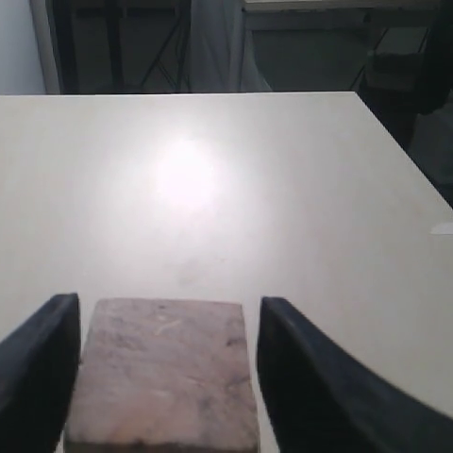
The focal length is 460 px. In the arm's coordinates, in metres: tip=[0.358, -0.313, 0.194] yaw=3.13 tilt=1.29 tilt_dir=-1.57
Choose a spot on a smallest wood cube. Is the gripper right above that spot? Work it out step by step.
Smallest wood cube: pixel (167, 373)
Spot straight below the gripper: (175, 329)
Offset right in the picture ≈ -0.002 m
Offset up in the picture ≈ -0.019 m
Picture right, in the arm's axes = (cos(yaw), sin(yaw)) = (cos(3.13), sin(3.13)) = (-1.000, 0.012)
Picture up, in the arm's axes = (-sin(yaw), cos(yaw)) = (-0.012, -1.000)
Move = offset right · picture right + offset up · picture up = -0.002 · (-1.000, 0.012) + (-0.019) · (-0.012, -1.000) = (0.002, 0.019) m
Goal = tip + move = (0.358, -0.313) + (0.002, 0.019) = (0.360, -0.294) m
Length of the move = √(0.002² + 0.019²) = 0.019 m
Lined up (within 0.02 m)? 0.019 < 0.02, so yes
